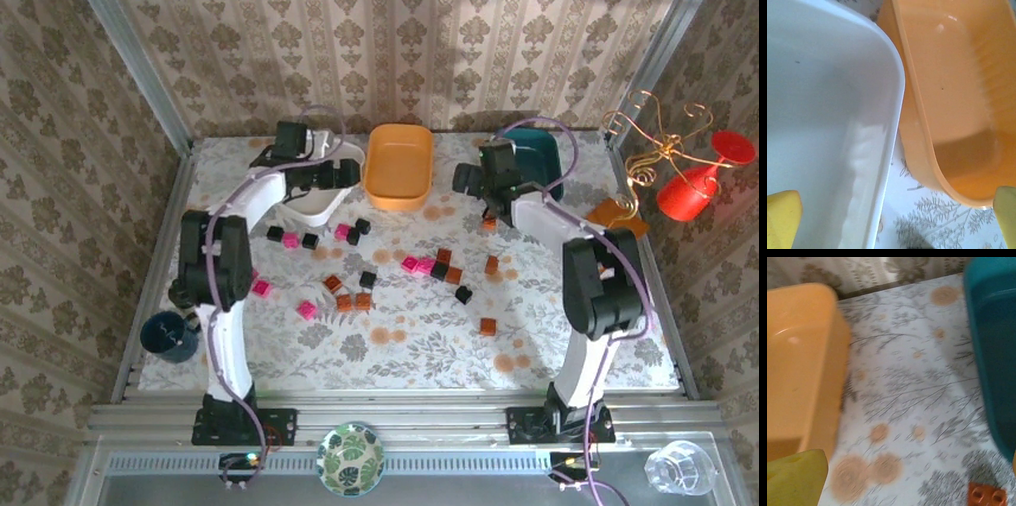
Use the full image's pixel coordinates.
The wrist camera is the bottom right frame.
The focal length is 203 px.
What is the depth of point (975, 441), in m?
0.208
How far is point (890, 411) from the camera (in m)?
0.237
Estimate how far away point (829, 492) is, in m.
0.213
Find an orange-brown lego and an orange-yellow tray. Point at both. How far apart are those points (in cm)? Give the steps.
Orange-brown lego: pixel (986, 495), depth ≈ 17.6 cm
Orange-yellow tray: pixel (786, 361), depth ≈ 29.0 cm
Offset across the image ≈ 28.1 cm
Depth offset = 29.0 − 17.6 = 11.4 cm
Straight-line distance = √(offset across the image² + depth offset²) = √(28.1² + 11.4²) = 30.3 cm
